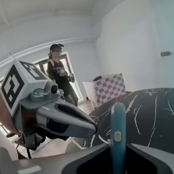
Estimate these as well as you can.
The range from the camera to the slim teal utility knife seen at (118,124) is 0.078 m.
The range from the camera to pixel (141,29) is 1.351 m.
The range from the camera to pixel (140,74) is 1.685 m.
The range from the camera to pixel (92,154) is 0.068 m.
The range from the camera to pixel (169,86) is 1.074 m.
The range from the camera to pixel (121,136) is 0.072 m.
